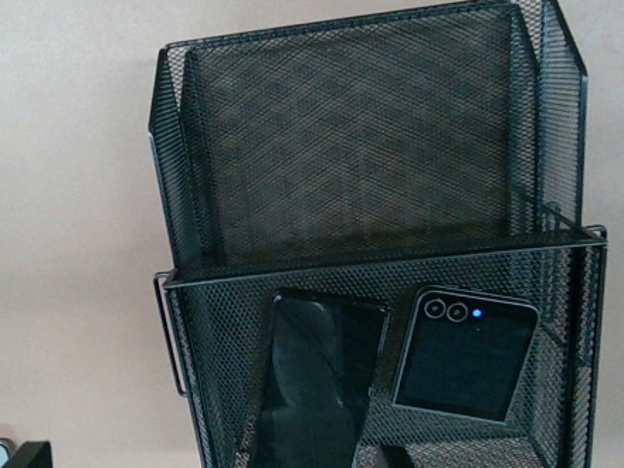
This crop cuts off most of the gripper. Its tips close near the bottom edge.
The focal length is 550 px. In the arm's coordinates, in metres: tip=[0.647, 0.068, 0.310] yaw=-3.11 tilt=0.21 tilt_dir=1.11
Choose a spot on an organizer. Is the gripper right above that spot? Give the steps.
Organizer: at (383, 156)
Where the gripper would land: (276, 219)
Gap right in the picture: about 0.086 m
Gap up in the picture: about 0.052 m
Picture right, in the arm's axes = (cos(yaw), sin(yaw)) = (cos(-3.11), sin(-3.11)) = (-1.000, -0.032)
Picture up, in the arm's axes = (-sin(yaw), cos(yaw)) = (0.032, -1.000)
Move = gap right * picture right + gap up * picture up = 0.086 * (-1.000, -0.032) + 0.052 * (0.032, -1.000) = (-0.084, -0.055) m
Target = tip + move = (0.647, 0.068) + (-0.084, -0.055) = (0.563, 0.013) m
Distance to move = sqrt((-0.084)^2 + (-0.055)^2) = 0.100 m
Lined up (within 0.02 m)? 0.100 >= 0.02, so no
